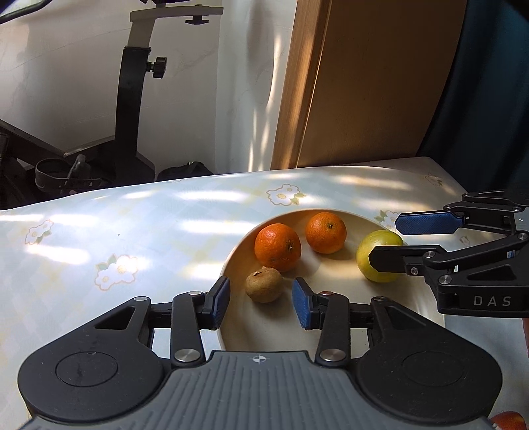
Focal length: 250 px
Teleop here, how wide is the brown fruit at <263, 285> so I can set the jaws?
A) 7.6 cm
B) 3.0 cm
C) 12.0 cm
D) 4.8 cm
B) 3.0 cm
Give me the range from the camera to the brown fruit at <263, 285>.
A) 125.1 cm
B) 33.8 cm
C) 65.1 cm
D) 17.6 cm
D) 17.6 cm
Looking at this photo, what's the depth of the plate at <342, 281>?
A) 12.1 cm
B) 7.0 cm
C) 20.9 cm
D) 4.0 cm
C) 20.9 cm
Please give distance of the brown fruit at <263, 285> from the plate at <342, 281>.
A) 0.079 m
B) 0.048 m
A) 0.079 m
